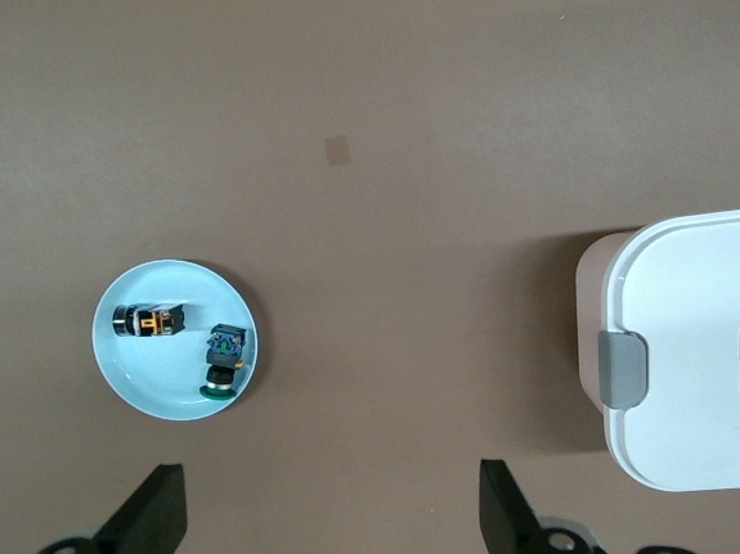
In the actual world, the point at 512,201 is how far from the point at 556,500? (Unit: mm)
About 356 mm

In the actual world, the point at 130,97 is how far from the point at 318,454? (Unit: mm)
About 448 mm

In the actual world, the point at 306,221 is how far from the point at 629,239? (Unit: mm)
About 313 mm

